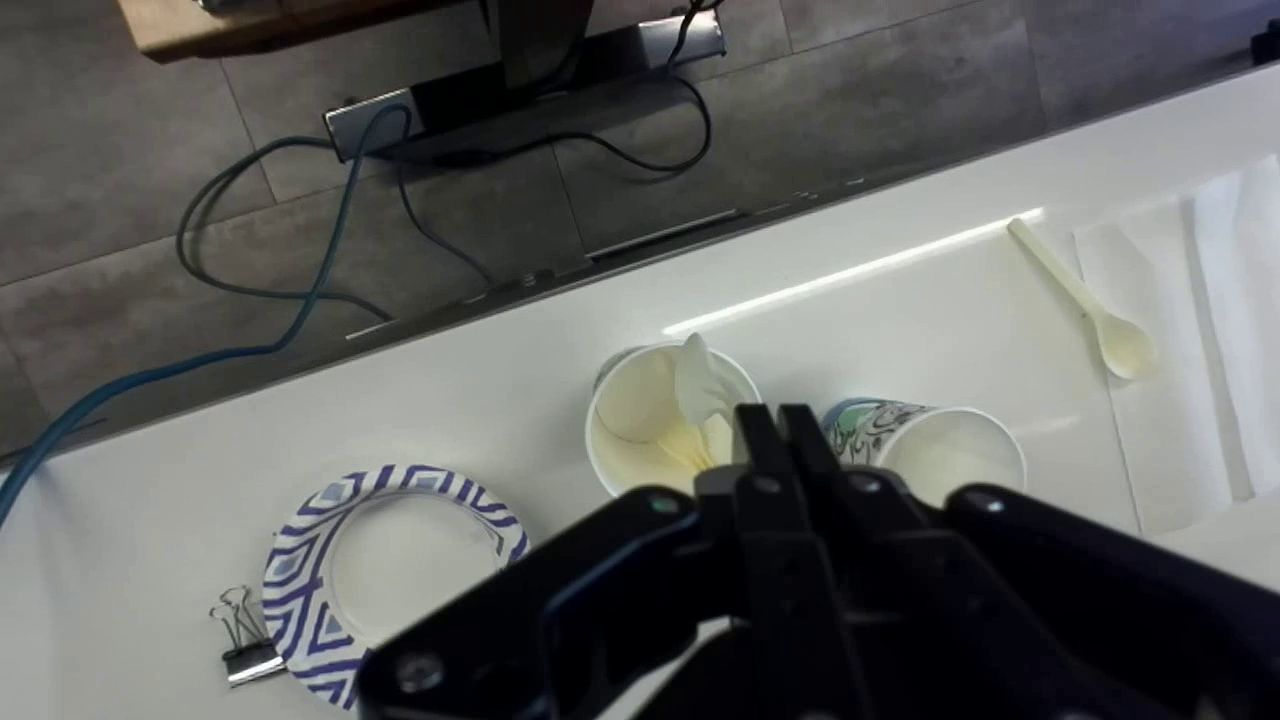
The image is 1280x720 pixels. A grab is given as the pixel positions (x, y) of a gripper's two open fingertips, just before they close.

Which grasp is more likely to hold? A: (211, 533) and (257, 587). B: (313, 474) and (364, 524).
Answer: B

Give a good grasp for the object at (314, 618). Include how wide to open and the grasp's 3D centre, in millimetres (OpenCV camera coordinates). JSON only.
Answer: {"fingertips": [[322, 460], [373, 524]], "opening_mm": 48, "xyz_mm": [-174, 75, 430]}

